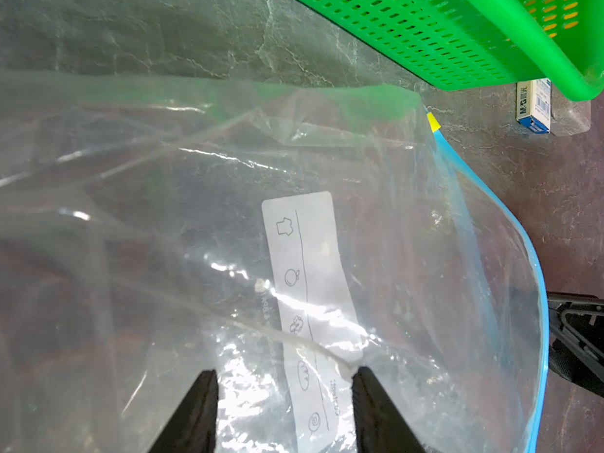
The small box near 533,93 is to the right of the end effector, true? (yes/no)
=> Yes.
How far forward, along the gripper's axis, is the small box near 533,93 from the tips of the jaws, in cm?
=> 30
